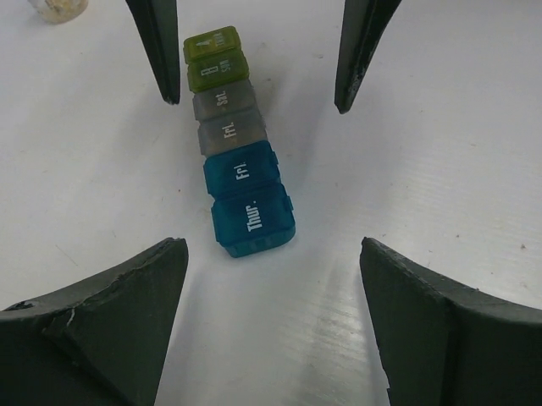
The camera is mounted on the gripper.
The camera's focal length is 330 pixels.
fingertips → the bottle: 0.345 m
